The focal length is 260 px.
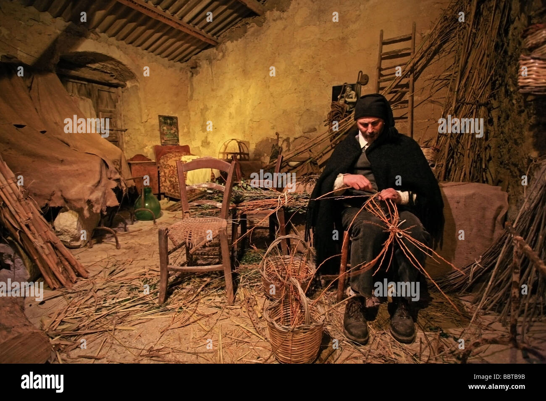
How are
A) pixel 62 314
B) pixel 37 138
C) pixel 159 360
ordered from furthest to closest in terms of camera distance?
pixel 37 138, pixel 62 314, pixel 159 360

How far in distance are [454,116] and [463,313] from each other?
2.37 metres

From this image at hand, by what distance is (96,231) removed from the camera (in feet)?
12.8

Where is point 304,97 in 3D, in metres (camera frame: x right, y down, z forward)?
(0.64, -2.09, 5.19)

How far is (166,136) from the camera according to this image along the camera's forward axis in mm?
6980

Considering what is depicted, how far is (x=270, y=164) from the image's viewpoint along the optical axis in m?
5.07

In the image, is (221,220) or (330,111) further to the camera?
(330,111)

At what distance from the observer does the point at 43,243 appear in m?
2.41

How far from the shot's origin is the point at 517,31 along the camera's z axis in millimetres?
2289

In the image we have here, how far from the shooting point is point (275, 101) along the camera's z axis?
565 cm

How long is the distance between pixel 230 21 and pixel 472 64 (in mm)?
5287

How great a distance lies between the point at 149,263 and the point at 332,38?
15.8ft

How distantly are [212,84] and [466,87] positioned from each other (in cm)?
578

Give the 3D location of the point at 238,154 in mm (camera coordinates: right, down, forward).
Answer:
(-824, -1084, 6117)

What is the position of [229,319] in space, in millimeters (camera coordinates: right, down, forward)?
(-349, 955, 2062)

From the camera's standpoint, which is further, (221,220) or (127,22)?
(127,22)

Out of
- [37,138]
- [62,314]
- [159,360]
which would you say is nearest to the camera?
[159,360]

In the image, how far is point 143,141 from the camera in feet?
21.6

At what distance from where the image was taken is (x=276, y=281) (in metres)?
2.13

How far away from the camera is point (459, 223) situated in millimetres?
2279

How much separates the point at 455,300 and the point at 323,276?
1.15m

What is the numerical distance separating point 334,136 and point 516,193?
279 centimetres

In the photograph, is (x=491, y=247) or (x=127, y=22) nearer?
(x=491, y=247)
